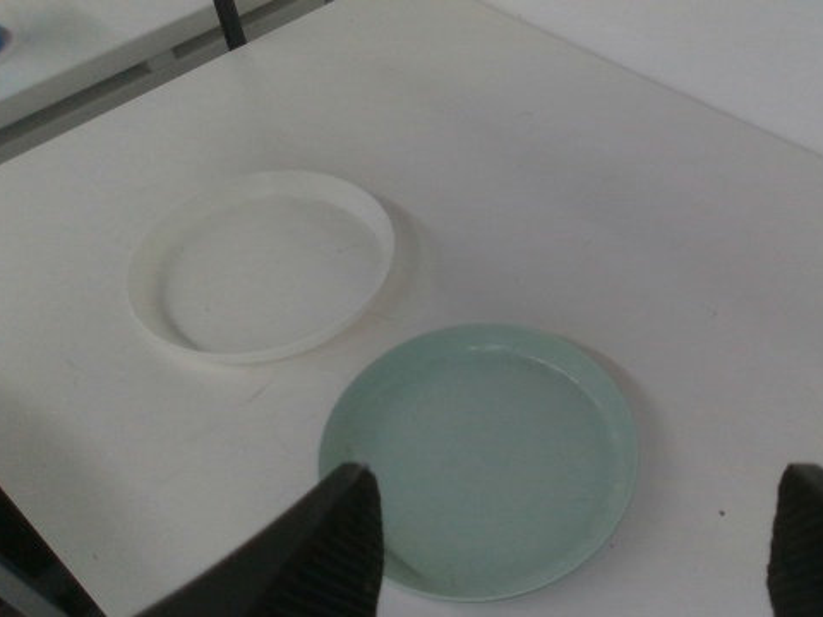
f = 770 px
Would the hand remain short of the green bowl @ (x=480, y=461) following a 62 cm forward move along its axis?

no

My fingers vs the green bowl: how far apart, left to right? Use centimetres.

left by 4.1

